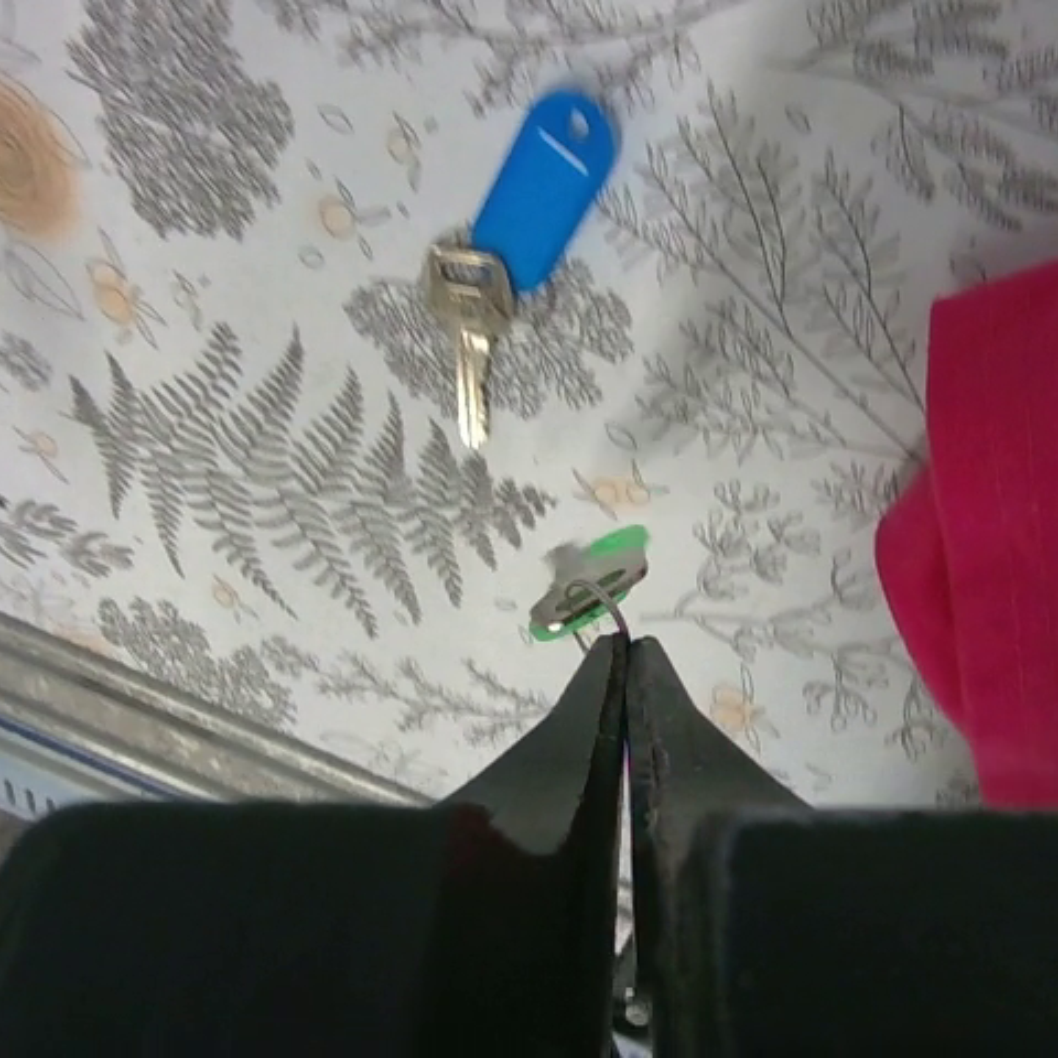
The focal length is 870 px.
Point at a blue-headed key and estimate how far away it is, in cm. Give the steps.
Position in the image: (560, 159)
Opposite edges: (506, 267), (590, 99)
Size in pixels = √((590 − 506)² + (267 − 99)²) = 188 px
Real size ≈ 4.1 cm
Depth = focal length × real size / size in pixels = 870 × 4.1 / 188 = 19.0 cm
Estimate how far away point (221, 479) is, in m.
0.265
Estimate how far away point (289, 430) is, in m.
0.248
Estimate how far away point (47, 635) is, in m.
0.331
